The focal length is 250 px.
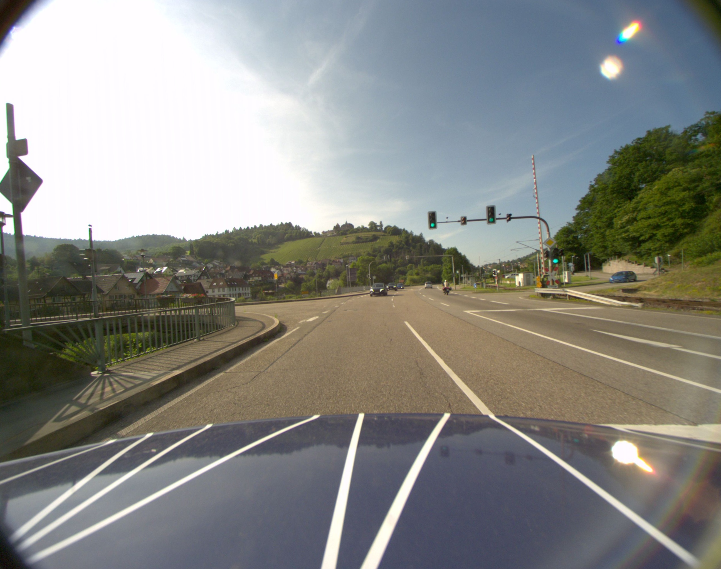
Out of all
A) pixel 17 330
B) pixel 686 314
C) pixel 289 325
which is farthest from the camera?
pixel 686 314

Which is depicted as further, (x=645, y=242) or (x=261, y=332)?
(x=645, y=242)

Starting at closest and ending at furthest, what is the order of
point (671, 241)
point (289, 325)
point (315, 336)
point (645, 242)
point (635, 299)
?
point (315, 336), point (289, 325), point (635, 299), point (671, 241), point (645, 242)

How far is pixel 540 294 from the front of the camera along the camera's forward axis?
62.4 ft

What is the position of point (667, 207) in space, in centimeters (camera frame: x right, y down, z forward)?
(5540, -1454, 4591)

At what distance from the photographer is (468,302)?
22.9 m

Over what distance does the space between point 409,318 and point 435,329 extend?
348cm

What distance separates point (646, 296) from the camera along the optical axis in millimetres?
21733

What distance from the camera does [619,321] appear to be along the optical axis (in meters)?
10.5

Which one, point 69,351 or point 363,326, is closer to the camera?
point 69,351

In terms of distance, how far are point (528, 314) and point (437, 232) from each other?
8.48 metres

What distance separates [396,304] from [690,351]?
673 inches

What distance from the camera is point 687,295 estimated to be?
1829 centimetres

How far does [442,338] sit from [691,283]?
24881 millimetres

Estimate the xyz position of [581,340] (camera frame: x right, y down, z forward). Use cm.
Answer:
(646, 156, 745)

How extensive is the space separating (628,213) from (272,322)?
72871 millimetres

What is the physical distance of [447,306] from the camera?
63.4 feet

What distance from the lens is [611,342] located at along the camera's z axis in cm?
706

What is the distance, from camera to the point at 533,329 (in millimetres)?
9255

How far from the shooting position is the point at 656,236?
44094mm

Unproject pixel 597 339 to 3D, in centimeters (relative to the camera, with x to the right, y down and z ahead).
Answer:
(689, 154, 742)

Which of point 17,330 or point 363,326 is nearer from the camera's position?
point 17,330

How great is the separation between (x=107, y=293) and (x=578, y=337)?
90.8m
